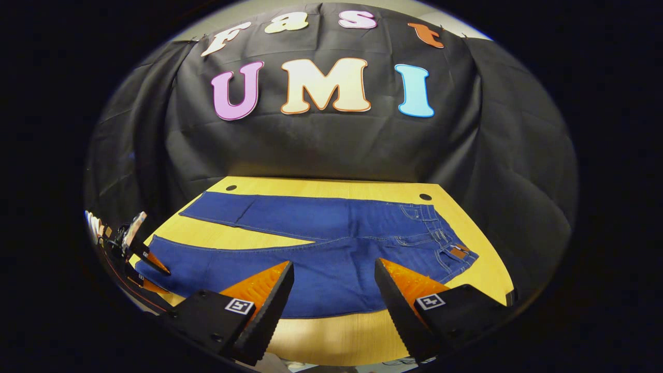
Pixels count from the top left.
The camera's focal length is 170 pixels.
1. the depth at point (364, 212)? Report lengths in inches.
about 19.8 inches
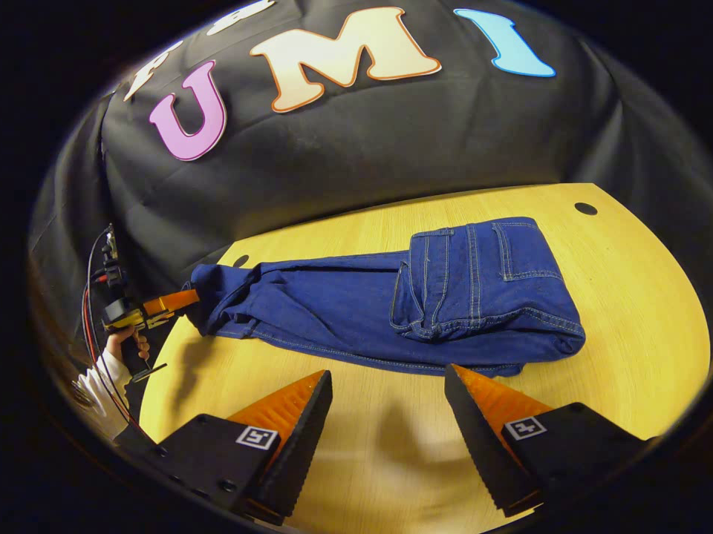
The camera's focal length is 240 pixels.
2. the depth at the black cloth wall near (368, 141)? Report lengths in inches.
about 16.1 inches
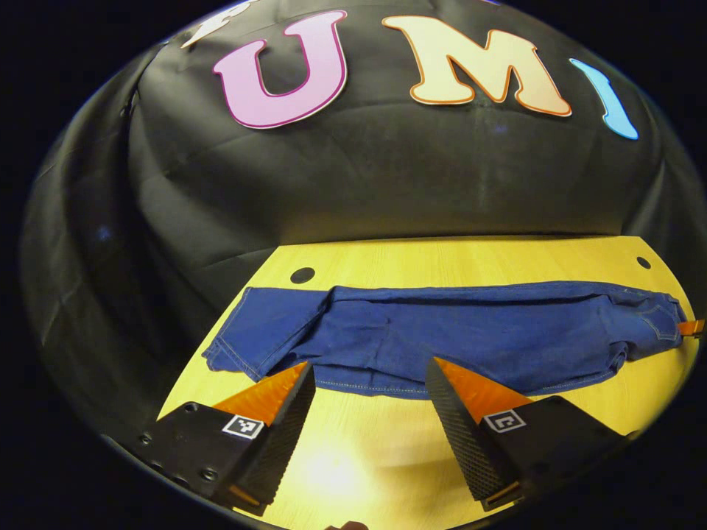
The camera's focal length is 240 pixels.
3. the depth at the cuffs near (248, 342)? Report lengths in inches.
about 13.6 inches
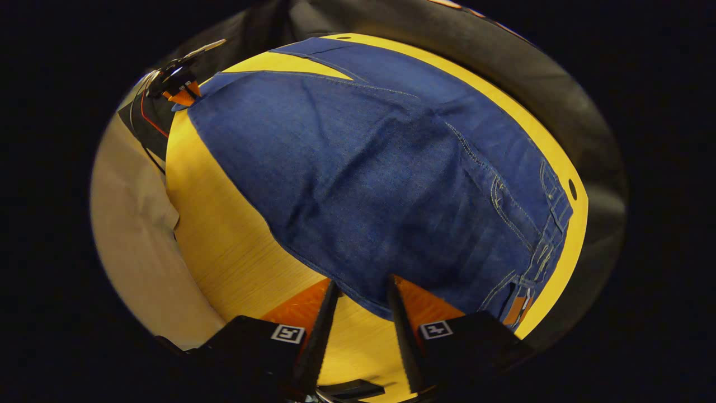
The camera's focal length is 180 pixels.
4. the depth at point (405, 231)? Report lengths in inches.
about 6.2 inches
